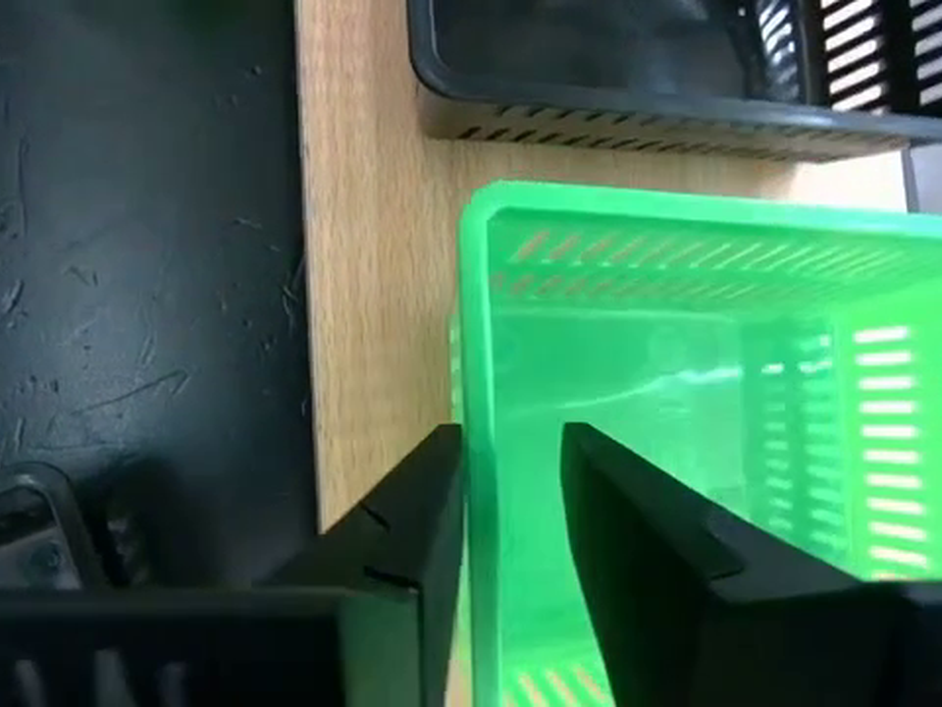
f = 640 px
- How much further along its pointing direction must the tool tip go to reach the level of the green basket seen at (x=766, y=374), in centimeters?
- 8.6 cm
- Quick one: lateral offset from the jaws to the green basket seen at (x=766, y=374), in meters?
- right by 0.082 m
